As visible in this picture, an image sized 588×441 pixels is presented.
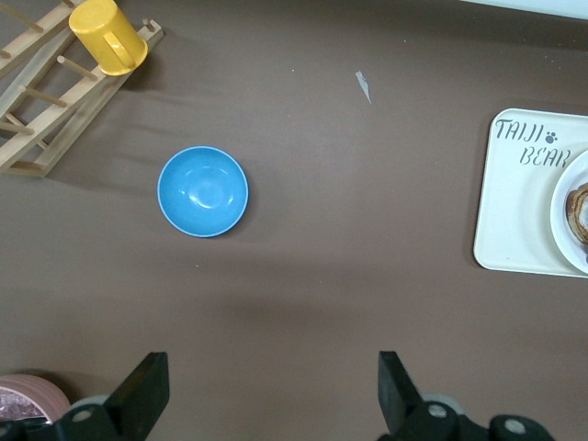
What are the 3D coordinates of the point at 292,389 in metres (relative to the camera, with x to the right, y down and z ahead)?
(-0.008, 0.283, 0.610)

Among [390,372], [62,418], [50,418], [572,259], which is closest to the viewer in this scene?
[62,418]

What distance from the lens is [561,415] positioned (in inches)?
24.39

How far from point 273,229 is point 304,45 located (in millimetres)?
297

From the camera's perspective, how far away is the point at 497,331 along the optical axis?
1.991ft

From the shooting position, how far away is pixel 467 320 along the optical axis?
0.605 m

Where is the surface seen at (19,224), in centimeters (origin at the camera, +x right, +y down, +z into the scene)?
(-45.6, 0.0, 57.9)

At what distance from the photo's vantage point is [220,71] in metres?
0.564

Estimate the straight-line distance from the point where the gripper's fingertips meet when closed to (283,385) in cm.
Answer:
49.4

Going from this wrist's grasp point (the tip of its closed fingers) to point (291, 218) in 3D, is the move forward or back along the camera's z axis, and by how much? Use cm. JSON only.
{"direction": "forward", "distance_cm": 42.1}

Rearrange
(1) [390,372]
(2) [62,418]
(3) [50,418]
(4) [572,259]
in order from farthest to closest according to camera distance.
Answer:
(4) [572,259], (3) [50,418], (1) [390,372], (2) [62,418]

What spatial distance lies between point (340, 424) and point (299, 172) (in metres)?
0.442

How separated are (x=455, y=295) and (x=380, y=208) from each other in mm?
197

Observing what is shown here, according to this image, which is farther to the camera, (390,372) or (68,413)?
(390,372)

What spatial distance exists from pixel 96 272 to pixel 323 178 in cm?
40.7

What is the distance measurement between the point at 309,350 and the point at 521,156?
0.478 m

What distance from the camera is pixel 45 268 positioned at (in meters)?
0.586

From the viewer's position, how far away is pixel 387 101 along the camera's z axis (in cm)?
57.2

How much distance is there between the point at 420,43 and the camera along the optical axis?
1.853ft

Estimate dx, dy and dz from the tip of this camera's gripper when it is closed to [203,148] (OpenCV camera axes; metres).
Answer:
(-0.127, -0.174, 0.359)

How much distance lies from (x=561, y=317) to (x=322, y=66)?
585 mm

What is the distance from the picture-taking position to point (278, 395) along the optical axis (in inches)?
24.02

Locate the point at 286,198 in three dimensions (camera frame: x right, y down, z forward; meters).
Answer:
(-0.018, -0.042, 0.583)

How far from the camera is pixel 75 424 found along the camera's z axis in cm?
9.9

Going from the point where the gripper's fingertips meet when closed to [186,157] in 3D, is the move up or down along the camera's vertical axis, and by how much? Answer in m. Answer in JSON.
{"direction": "up", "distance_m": 0.163}

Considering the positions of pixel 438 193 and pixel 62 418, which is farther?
pixel 438 193
